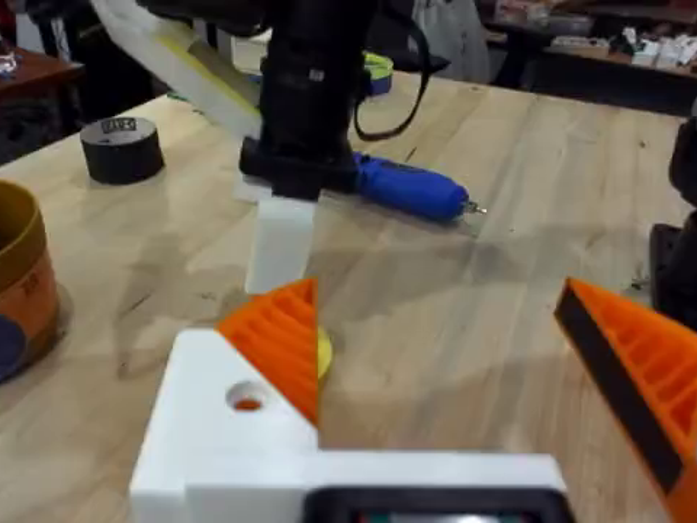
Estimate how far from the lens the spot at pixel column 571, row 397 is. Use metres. About 0.38 metres.
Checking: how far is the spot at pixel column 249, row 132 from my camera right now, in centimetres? About 30 centimetres.
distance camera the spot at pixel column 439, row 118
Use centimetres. About 80 centimetres.
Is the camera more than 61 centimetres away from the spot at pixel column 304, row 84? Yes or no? No.
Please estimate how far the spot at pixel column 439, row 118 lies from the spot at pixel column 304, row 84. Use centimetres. About 56 centimetres.
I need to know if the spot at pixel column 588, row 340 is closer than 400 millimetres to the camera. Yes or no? Yes.
